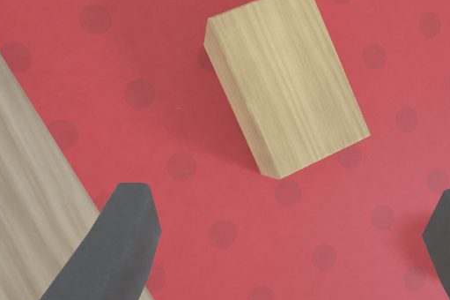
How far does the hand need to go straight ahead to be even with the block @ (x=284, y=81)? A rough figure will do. ~8 cm.
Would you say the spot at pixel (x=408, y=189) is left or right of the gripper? Right.
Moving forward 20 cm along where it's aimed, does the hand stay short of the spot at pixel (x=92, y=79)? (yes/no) No.
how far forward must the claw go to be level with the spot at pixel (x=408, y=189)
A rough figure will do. ~10 cm.
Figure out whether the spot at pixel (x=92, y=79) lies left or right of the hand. Left.
